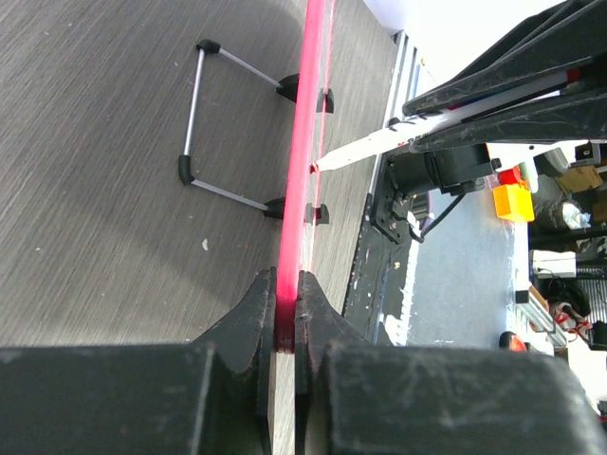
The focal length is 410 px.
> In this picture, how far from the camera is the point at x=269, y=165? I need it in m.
roughly 0.439 metres
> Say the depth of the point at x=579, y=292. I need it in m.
roughly 3.562 metres
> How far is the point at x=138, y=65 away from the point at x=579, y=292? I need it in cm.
roughly 413.9 centimetres
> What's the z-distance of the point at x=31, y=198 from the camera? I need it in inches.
roughly 10.6 inches
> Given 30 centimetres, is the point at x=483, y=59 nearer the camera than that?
yes
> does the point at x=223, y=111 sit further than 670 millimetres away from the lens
no
